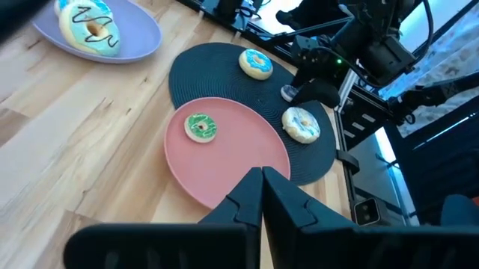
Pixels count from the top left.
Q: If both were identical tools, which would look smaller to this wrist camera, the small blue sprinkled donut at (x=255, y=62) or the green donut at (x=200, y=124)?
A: The small blue sprinkled donut.
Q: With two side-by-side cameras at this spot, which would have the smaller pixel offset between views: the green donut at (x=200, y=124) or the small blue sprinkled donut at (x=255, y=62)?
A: The small blue sprinkled donut.
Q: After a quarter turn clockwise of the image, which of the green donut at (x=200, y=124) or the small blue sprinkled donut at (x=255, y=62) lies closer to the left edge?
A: The green donut.
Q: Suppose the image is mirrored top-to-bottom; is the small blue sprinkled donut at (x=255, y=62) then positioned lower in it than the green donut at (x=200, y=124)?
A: Yes.
